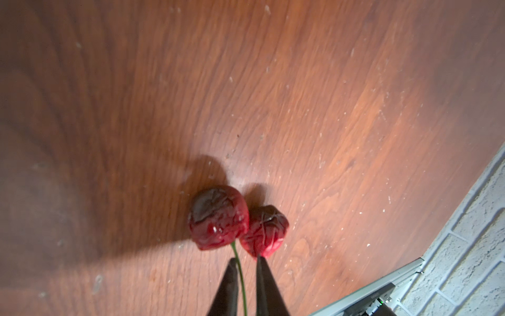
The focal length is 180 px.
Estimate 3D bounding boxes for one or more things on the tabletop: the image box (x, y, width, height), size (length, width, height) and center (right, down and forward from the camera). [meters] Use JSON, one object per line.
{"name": "wrinkled red cherry", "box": [188, 186, 61, 64], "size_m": [0.028, 0.019, 0.021], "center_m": [-0.018, 0.026, 0.088]}

